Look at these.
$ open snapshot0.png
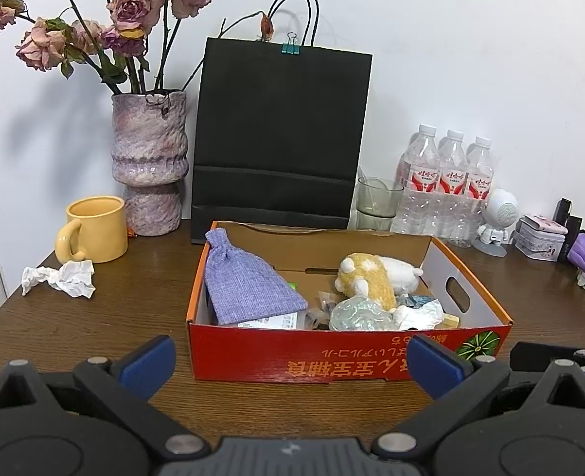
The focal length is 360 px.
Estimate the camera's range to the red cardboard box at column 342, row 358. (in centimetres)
31.7
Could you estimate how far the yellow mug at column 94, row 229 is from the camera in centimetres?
46.9
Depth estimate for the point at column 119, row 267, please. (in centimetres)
48.8
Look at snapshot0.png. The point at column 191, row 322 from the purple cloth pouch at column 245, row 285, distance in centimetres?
8.2
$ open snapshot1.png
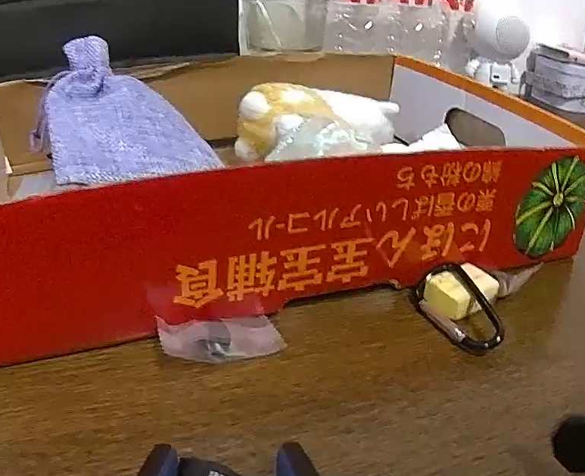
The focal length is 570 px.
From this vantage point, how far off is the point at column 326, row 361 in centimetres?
21.9
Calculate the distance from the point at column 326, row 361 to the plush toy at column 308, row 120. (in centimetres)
11.1
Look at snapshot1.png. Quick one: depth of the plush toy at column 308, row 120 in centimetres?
26.0
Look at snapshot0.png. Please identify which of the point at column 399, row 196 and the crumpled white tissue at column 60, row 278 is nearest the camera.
crumpled white tissue at column 60, row 278
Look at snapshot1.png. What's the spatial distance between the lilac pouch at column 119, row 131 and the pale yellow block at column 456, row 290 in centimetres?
16.4
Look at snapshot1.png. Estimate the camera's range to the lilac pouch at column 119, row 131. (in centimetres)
23.8
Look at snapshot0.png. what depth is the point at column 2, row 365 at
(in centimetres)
27.8
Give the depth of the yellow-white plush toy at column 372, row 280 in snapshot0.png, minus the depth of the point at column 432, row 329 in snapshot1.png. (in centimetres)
17.8
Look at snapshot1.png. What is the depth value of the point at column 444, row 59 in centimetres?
64.3
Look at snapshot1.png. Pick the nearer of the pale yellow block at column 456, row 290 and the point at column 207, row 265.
point at column 207, row 265
